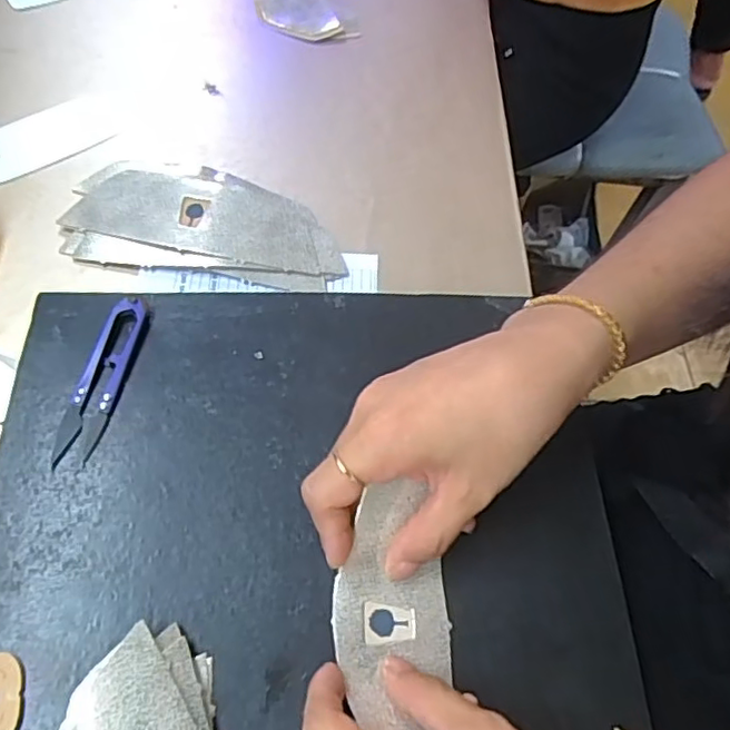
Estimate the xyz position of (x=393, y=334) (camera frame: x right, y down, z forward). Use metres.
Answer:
(0.015, -0.018, 0.378)

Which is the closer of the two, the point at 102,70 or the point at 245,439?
the point at 245,439

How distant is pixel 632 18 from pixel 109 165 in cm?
52.4

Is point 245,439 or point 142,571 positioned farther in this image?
point 245,439

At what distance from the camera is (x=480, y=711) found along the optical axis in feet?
0.81

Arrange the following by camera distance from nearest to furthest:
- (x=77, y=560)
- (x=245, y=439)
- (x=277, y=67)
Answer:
(x=77, y=560) → (x=245, y=439) → (x=277, y=67)

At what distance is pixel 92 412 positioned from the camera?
329 millimetres

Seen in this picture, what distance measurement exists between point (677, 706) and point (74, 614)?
0.928 ft

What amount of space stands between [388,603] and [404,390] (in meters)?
0.10

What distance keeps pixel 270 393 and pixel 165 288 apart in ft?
0.38

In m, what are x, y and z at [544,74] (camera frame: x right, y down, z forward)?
(0.178, -0.293, 0.676)

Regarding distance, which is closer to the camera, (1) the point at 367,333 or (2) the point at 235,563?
(2) the point at 235,563

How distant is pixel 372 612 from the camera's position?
302mm

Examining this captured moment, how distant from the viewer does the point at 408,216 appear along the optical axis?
0.45m

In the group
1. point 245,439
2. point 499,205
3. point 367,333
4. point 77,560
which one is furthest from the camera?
point 499,205

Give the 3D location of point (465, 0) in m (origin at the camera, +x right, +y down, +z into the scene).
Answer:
(0.086, -0.318, 0.578)

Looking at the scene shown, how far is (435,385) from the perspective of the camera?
0.28 metres

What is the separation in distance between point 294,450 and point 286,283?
0.398 feet

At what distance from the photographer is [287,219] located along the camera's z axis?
418 millimetres

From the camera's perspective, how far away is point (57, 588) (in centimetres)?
28.8

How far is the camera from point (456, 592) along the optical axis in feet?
1.03

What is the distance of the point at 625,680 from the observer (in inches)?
11.96

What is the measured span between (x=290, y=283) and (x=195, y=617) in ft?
0.68
